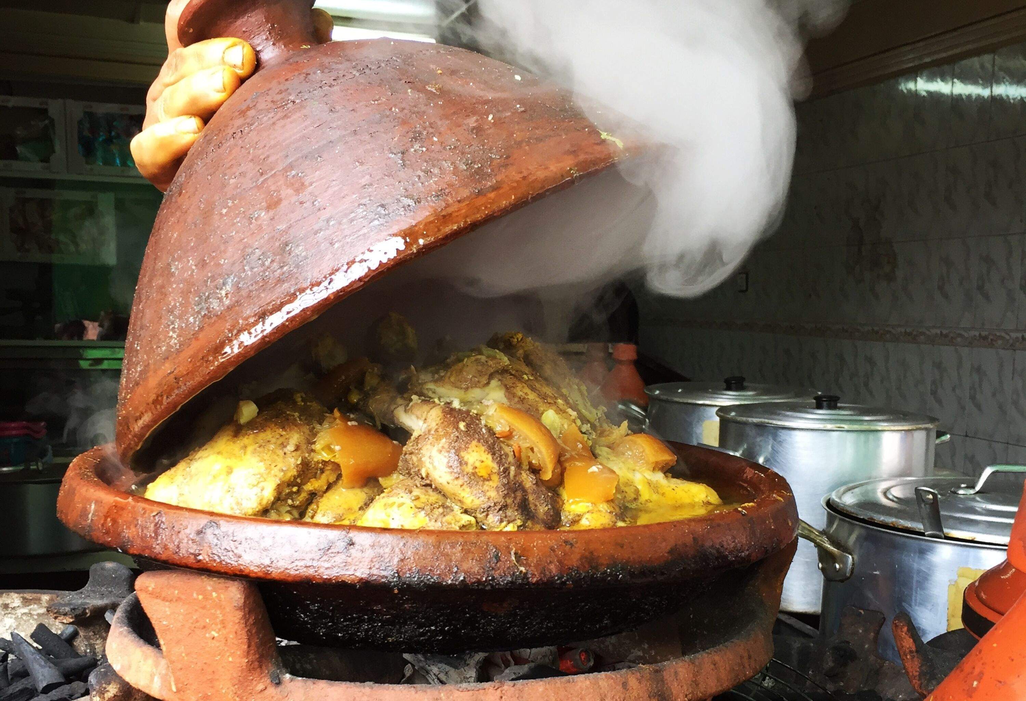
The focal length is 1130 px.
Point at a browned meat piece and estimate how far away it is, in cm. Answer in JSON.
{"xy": [494, 385], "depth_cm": 88.1}
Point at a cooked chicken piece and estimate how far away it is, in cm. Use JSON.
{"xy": [254, 463], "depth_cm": 76.5}
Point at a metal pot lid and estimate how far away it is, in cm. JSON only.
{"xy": [827, 415], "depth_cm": 128.5}
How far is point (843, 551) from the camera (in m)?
1.002
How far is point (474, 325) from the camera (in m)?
1.111
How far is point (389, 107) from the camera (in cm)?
74.3
